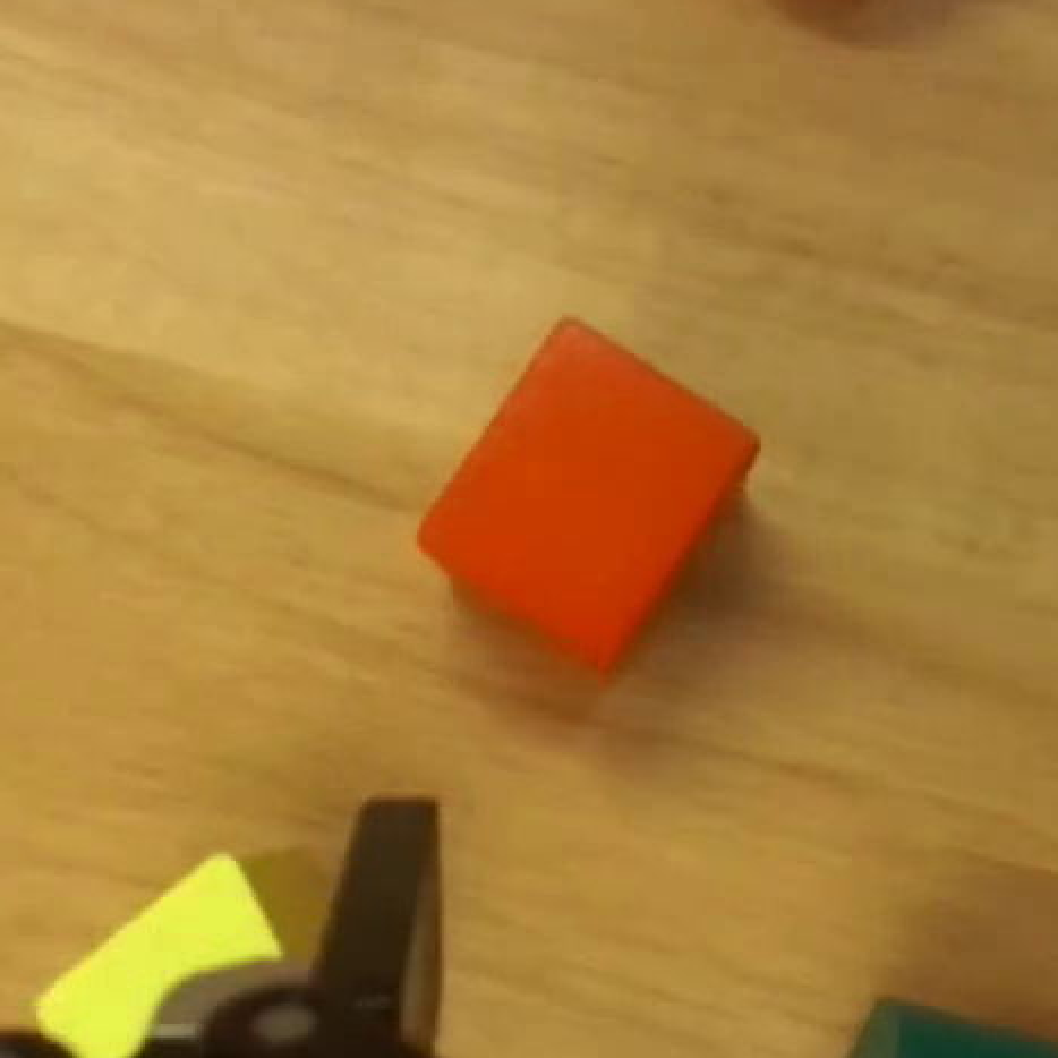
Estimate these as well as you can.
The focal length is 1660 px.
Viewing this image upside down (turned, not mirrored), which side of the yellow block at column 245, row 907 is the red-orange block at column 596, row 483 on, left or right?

left

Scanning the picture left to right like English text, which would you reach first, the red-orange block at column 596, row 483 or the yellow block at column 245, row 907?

the yellow block

